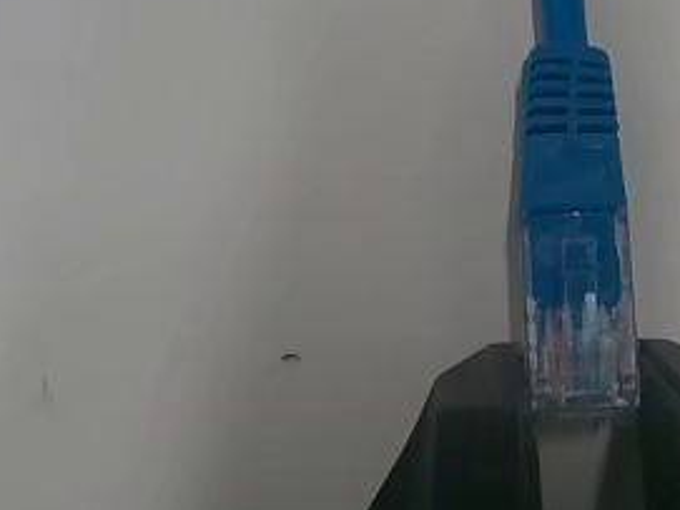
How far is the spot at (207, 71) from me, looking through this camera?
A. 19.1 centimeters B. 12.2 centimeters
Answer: B
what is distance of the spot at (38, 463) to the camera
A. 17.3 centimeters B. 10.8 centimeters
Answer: B
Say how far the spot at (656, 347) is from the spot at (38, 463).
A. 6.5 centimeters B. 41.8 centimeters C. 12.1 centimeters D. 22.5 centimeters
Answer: A
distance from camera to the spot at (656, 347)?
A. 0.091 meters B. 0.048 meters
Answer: A
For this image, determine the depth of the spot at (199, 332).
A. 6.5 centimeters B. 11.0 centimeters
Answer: B
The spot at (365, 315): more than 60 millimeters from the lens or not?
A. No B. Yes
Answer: B
